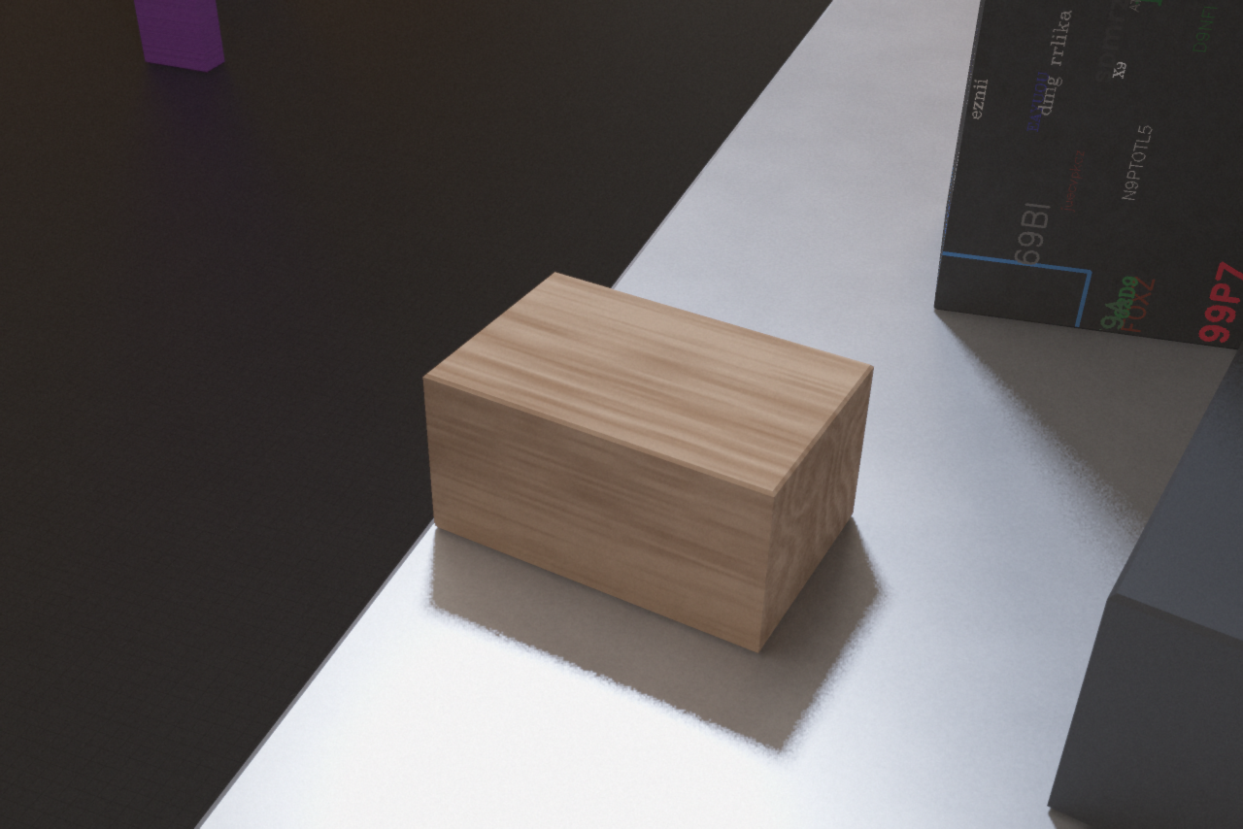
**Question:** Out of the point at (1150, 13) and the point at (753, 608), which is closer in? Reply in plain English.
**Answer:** That would be the point at (753, 608).

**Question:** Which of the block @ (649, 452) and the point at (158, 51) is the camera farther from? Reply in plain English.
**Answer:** The point at (158, 51) is further.

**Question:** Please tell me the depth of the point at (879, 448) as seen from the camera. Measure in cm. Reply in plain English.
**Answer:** The point at (879, 448) sits about 26.0 cm away.

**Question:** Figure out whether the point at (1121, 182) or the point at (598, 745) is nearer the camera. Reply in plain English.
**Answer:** The nearer one is the point at (598, 745).

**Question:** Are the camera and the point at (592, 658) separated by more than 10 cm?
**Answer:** yes

